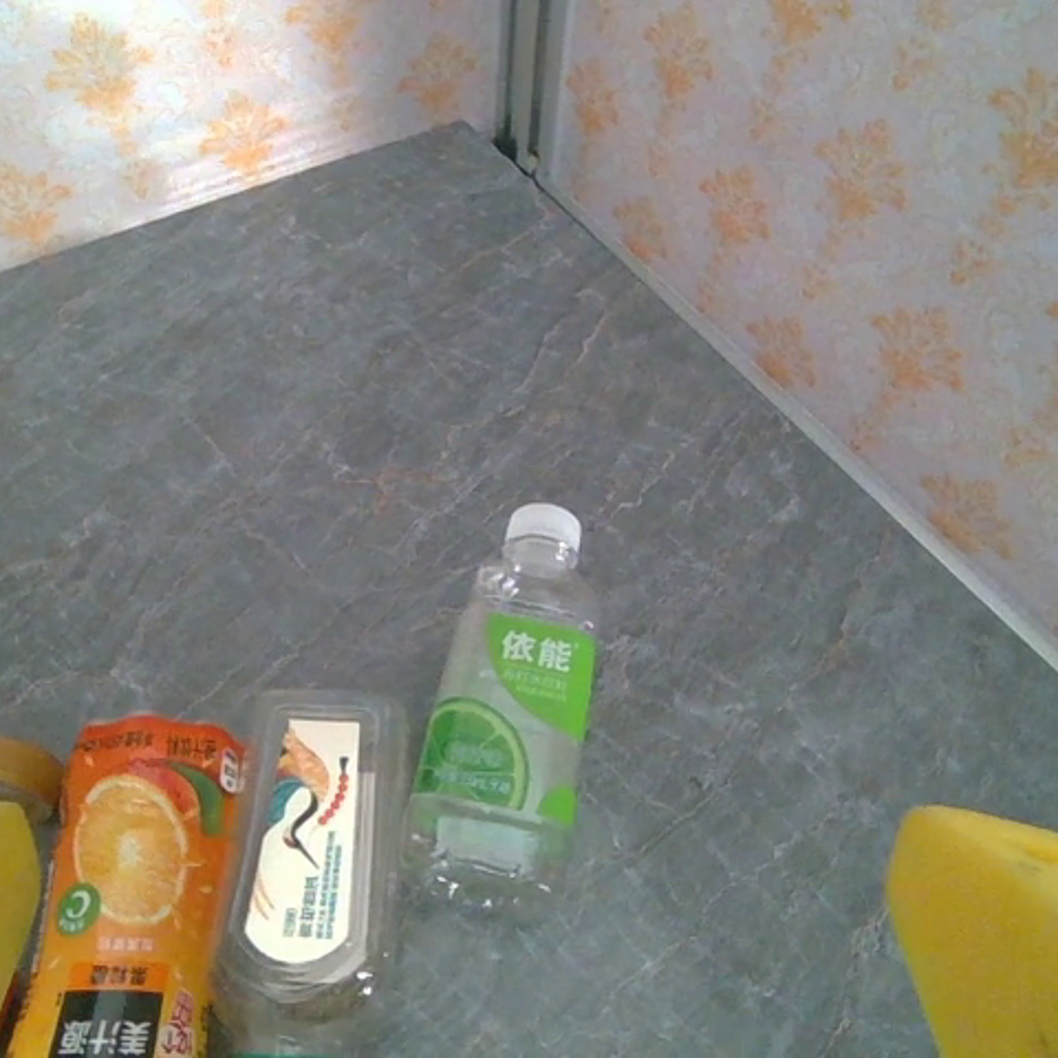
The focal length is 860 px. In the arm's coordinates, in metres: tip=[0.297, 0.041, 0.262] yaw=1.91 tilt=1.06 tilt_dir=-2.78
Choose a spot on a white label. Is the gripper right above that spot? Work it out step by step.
White label: pixel (300, 909)
Where the gripper would land: (487, 1028)
Error right in the image ≈ -0.058 m
Error up in the image ≈ 0.029 m
Image right, in the arm's axes = (cos(yaw), sin(yaw)) = (cos(1.91), sin(1.91)) = (-0.333, 0.943)
Image up, in the arm's axes = (-sin(yaw), cos(yaw)) = (-0.943, -0.333)
Move = error right × image right + error up × image up = -0.058 × (-0.333, 0.943) + 0.029 × (-0.943, -0.333) = (-0.008, -0.064) m
New position = tip + move = (0.297, 0.041) + (-0.008, -0.064) = (0.289, -0.023) m
Distance to move = √((-0.008)² + (-0.064)²) = 0.064 m
Lined up (within 0.02 m)? 0.064 ≥ 0.02, so no
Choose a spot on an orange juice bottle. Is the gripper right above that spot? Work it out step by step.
Orange juice bottle: pixel (117, 990)
Where the gripper would land: (487, 1028)
Error right in the image ≈ -0.109 m
Error up in the image ≈ 0.006 m
Image right, in the arm's axes = (cos(yaw), sin(yaw)) = (cos(1.91), sin(1.91)) = (-0.333, 0.943)
Image up, in the arm's axes = (-sin(yaw), cos(yaw)) = (-0.943, -0.333)
Move = error right × image right + error up × image up = -0.109 × (-0.333, 0.943) + 0.006 × (-0.943, -0.333) = (0.031, -0.105) m
New position = tip + move = (0.297, 0.041) + (0.031, -0.105) = (0.328, -0.064) m
Distance to move = √(0.031² + (-0.105)²) = 0.109 m
Lined up (within 0.02 m)? 0.109 ≥ 0.02, so no
